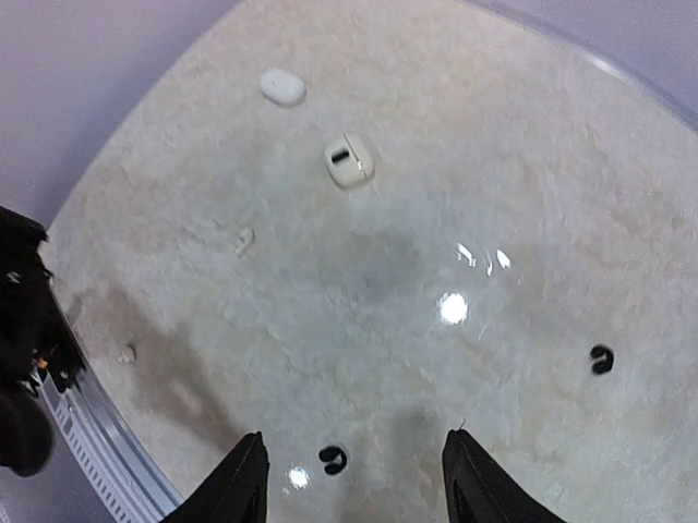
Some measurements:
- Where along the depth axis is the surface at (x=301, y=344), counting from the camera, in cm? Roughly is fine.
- 34cm
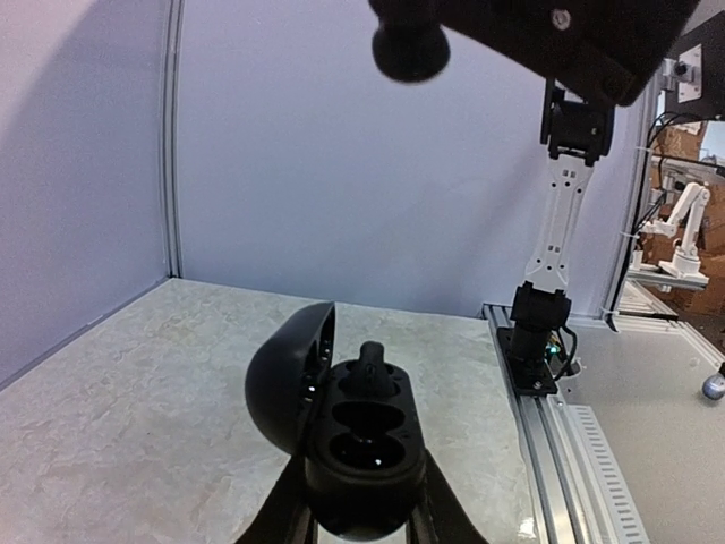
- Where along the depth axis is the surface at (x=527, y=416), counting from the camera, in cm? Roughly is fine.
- 46cm
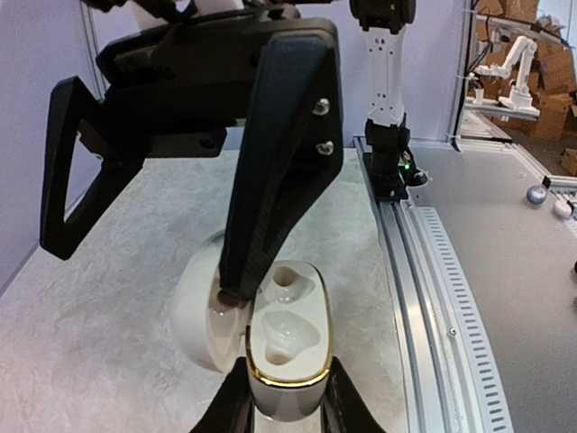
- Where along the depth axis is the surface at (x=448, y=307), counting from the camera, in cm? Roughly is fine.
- 37cm
